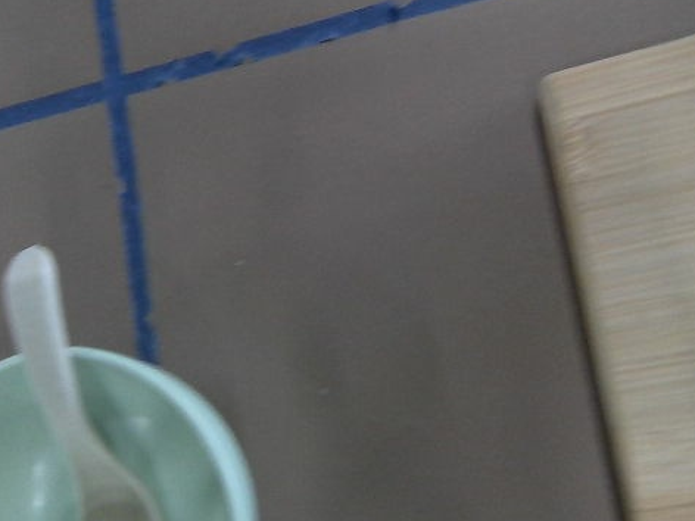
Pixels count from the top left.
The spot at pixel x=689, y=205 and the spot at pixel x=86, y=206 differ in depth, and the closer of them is the spot at pixel x=689, y=205.
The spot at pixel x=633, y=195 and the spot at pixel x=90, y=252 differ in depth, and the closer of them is the spot at pixel x=633, y=195.
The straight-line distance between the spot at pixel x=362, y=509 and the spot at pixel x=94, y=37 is twenty-four centimetres.
